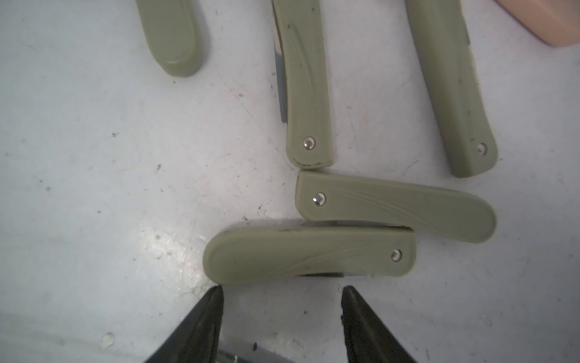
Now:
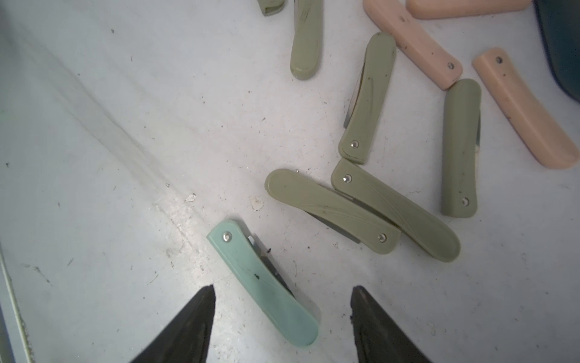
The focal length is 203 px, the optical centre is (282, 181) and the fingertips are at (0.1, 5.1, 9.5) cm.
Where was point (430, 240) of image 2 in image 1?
[456, 224]
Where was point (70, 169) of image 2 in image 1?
out of view
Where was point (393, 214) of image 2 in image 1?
[396, 215]
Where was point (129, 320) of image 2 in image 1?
out of view
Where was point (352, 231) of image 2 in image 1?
[354, 269]
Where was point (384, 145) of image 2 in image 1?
[349, 119]
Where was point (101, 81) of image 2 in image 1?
out of view
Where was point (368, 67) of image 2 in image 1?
[280, 8]
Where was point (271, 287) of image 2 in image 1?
out of view
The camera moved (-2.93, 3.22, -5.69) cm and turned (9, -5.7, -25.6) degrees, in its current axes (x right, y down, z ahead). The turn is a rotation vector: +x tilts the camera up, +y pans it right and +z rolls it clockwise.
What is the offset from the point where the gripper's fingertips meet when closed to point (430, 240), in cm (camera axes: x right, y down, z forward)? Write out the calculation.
In image 1: (456, 224)
Lens distortion: small
With the camera's turn undone = (456, 224) rotated by (-9, 5.7, 25.6) degrees = (459, 355)
Parallax in y = 355 - 240 = 115 px
Pixels from centre = 355 - 181 = 174 px
Depth = (focal length * move down - pixels from centre * move ahead) / parallax = (203 * 3.22 - 174 * (-5.69)) / 115 = (653.66 - (-990.06)) / 115 = 1643.72 / 115 = 14.3 cm
Right of the camera: about 10.5 cm
Down from the camera: about 3.9 cm
Offset = (right, down, depth) - fingertips = (10.5, 3.9, 14.3) - (0.1, 5.1, 9.5) = (10.4, -1.2, 4.8) cm
Between the fingers? no
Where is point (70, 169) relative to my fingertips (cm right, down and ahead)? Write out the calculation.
In image 1: out of view, so can't triangulate
Depth by eye: about 15.5 cm
Right of the camera = (x - centre x) * depth / focal length = (70 - 282) * 15.5 / 203 = -16.2 cm
Down from the camera = (y - centre y) * depth / focal length = (169 - 181) * 15.5 / 203 = -0.9 cm
Offset = (right, down, depth) - fingertips = (-16.2, -0.9, 15.5) - (0.1, 5.1, 9.5) = (-16.3, -6.0, 6.0) cm
Between the fingers? no
